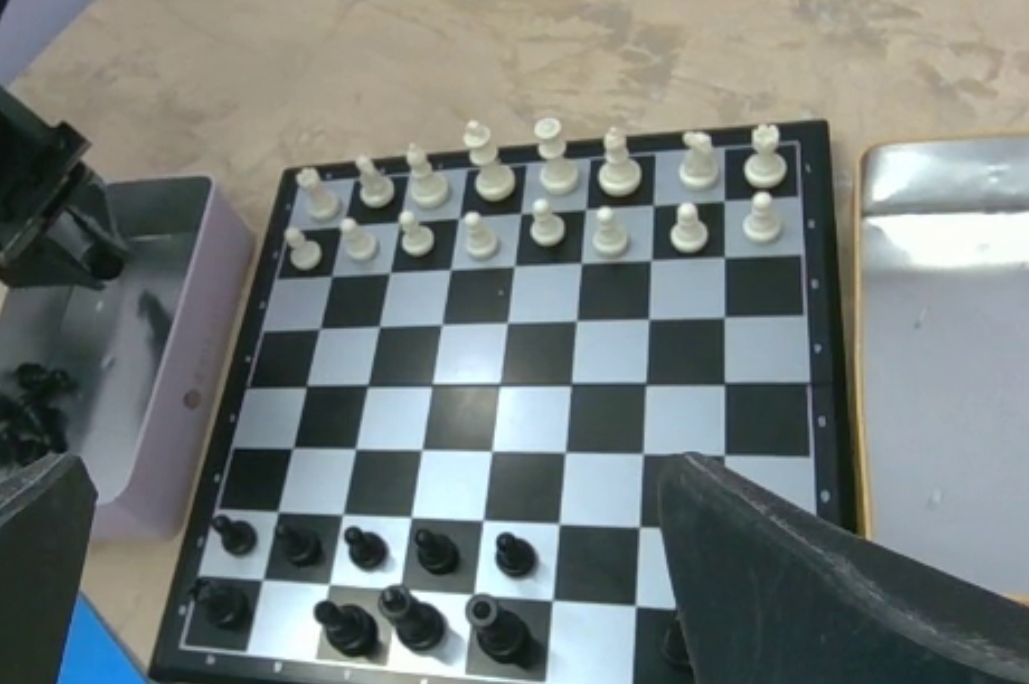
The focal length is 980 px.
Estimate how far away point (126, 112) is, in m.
0.65
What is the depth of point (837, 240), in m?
0.42
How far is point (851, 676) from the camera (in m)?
0.09
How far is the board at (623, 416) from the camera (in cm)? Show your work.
Real size ~ 28.1 cm
Edges: (228, 373), (850, 442)
Size in pixels = sqrt((850 - 228)**2 + (442 - 373)**2) = 626 px
Distance from the camera = focal length * real size / size in pixels = 980 * 28.1 / 626 = 44.0 cm
